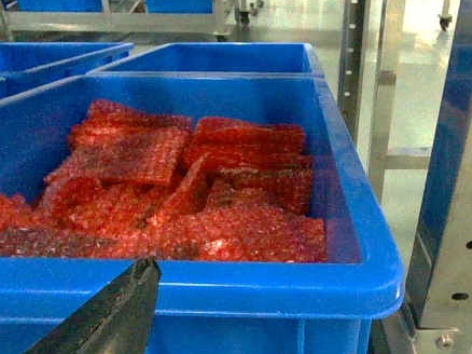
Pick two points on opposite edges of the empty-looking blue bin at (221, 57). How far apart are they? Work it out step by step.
Actual span ≈ 35.2 cm
Opposite edges: (127, 57), (318, 59)
Span in the image = √((318 - 127)² + (59 - 57)²) = 191 px
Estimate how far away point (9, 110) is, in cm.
44.8
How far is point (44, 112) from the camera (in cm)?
50.8
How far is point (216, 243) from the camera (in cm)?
31.3
